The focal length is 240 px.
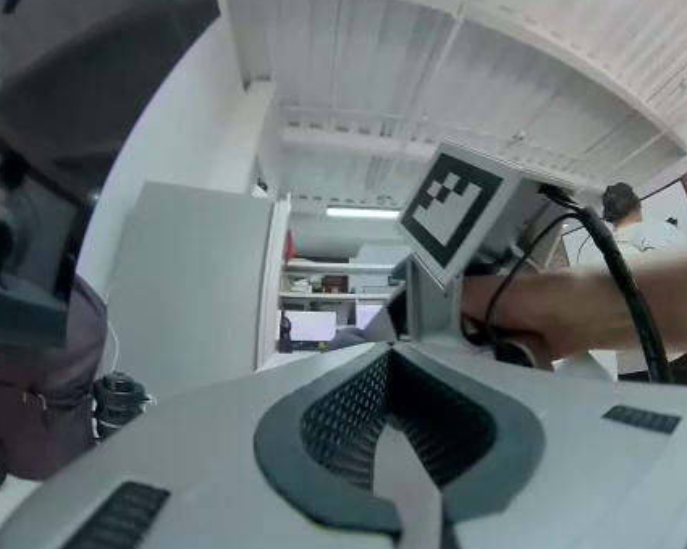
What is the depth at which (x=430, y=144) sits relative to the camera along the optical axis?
2.346m

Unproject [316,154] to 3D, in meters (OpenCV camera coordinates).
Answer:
(-0.365, -1.404, 2.663)

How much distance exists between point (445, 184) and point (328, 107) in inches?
93.26

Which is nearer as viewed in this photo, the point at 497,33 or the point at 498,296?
the point at 498,296

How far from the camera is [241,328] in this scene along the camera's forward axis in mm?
766

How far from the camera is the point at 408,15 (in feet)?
3.325

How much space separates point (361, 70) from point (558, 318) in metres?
2.174

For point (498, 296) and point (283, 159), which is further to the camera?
point (283, 159)

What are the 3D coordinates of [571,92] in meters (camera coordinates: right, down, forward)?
(2.164, -1.674, 1.262)

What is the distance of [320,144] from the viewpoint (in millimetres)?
2239

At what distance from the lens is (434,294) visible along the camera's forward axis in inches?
5.01

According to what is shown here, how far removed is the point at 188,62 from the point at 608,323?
1548 mm

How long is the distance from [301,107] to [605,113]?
11.087 feet

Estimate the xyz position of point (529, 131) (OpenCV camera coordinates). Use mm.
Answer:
(2069, -1550, 1904)

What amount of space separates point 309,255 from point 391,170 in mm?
2501

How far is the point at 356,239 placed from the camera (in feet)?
13.875

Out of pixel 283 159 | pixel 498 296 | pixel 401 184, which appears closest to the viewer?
pixel 498 296

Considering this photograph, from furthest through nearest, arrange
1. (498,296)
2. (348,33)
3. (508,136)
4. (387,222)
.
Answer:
(387,222), (508,136), (348,33), (498,296)

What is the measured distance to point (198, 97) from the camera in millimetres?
1016

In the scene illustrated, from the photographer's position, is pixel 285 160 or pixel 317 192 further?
pixel 317 192

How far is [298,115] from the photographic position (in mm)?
2047

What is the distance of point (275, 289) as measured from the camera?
810mm

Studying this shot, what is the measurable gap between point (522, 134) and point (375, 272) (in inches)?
111.54
